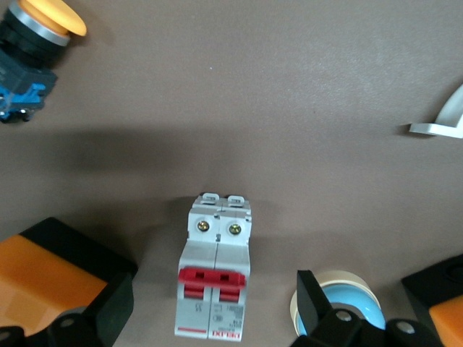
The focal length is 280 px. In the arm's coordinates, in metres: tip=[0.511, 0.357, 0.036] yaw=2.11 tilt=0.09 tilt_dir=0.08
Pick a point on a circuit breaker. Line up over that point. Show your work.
Circuit breaker: pixel (215, 282)
Spot straight below the gripper: (214, 276)
Offset right in the picture ≈ 0.004 m
Offset up in the picture ≈ 0.016 m (as if seen from straight overhead; perspective puts the point's pixel below the landing spot)
Picture right, in the arm's axes = (cos(yaw), sin(yaw)) = (cos(2.11), sin(2.11)) = (-0.513, 0.858)
Picture up, in the arm's axes = (-sin(yaw), cos(yaw)) = (-0.858, -0.513)
Move = offset right × picture right + offset up × picture up = 0.004 × (-0.513, 0.858) + 0.016 × (-0.858, -0.513) = (-0.016, -0.005) m
Goal = tip + move = (0.511, 0.357) + (-0.016, -0.005) = (0.495, 0.352) m
Length of the move = √((-0.016)² + (-0.005)²) = 0.017 m
Lined up before the move (within 0.02 m)? 0.017 < 0.02, so yes
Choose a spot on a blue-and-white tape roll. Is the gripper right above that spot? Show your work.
Blue-and-white tape roll: pixel (341, 293)
Spot straight below the gripper: (214, 276)
Offset right in the picture ≈ 0.082 m
Offset up in the picture ≈ -0.025 m
Picture right, in the arm's axes = (cos(yaw), sin(yaw)) = (cos(2.11), sin(2.11)) = (-0.513, 0.858)
Picture up, in the arm's axes = (-sin(yaw), cos(yaw)) = (-0.858, -0.513)
Move = offset right × picture right + offset up × picture up = 0.082 × (-0.513, 0.858) + (-0.025) × (-0.858, -0.513) = (-0.021, 0.083) m
Goal = tip + move = (0.511, 0.357) + (-0.021, 0.083) = (0.490, 0.440) m
Length of the move = √((-0.021)² + 0.083²) = 0.086 m
Lined up (within 0.02 m)? 0.086 ≥ 0.02, so no
